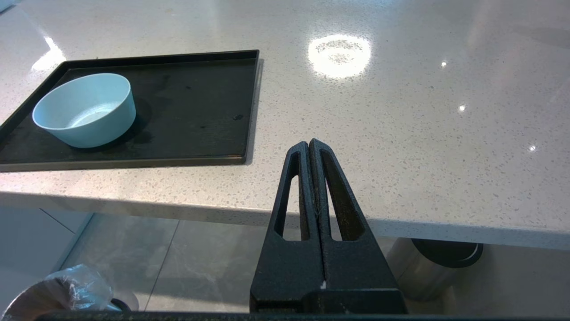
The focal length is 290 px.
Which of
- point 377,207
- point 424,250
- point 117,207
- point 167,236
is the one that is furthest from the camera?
point 167,236

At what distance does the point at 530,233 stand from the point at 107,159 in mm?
474

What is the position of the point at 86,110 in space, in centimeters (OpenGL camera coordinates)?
(-29.5, 7.8, -41.8)

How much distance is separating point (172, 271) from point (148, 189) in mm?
874

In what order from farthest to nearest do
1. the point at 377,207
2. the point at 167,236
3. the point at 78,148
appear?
the point at 167,236 > the point at 78,148 > the point at 377,207

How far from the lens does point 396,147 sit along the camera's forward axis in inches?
13.55

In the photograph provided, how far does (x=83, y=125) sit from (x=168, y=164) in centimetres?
11.0

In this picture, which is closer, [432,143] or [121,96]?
[432,143]

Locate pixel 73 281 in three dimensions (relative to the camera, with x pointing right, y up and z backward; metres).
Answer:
(-0.589, -0.326, -0.787)

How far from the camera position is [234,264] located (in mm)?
1070

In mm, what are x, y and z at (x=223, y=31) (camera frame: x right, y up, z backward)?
(-123, 256, -556)

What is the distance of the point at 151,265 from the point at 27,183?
85.1 cm

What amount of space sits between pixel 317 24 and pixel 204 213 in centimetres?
43.0

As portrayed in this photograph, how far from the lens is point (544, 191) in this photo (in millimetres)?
296

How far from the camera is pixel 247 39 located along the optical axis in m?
0.53

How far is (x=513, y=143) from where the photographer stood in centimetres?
33.9

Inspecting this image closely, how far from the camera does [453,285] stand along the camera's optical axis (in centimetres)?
89.8

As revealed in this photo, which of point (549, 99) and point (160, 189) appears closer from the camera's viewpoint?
point (160, 189)

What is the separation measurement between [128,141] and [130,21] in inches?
15.57

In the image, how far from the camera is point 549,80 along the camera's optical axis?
0.41 metres

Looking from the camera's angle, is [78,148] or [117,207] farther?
[78,148]

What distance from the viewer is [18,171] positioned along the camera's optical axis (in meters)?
0.35

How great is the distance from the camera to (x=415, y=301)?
0.96 meters
